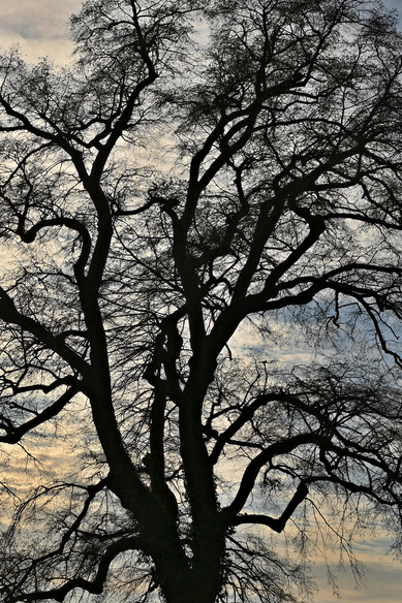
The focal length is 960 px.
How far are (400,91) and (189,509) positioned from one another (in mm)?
9786

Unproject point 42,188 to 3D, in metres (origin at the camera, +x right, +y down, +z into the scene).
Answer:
(-3.45, -2.47, 20.81)

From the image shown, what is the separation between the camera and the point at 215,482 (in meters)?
20.9

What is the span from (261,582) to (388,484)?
3321 mm

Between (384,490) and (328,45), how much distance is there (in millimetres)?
9475

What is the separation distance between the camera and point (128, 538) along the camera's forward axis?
65.2ft

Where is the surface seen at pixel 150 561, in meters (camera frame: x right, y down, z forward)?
(-1.05, 5.31, 20.02)

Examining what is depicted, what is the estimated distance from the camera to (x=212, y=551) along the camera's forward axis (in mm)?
19340

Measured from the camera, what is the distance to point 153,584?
20.2 m

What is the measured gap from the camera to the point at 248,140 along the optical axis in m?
21.6

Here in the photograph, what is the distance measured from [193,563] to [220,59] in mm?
10691

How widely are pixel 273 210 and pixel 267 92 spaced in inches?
112

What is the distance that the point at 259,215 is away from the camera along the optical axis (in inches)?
796

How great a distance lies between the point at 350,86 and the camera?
806 inches

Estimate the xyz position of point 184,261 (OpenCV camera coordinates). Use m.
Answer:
(-0.32, -0.76, 18.32)

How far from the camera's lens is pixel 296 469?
20.3 metres

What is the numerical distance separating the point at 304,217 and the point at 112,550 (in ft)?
26.0

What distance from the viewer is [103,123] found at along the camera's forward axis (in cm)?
2161
